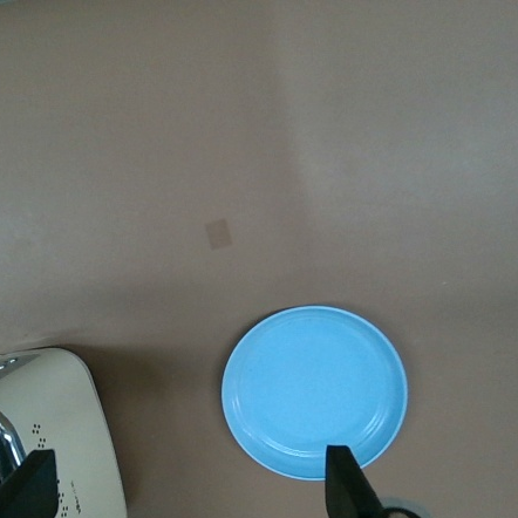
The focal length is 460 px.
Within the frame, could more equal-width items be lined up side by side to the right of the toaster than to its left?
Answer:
Yes.
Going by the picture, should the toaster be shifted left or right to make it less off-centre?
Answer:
Right.
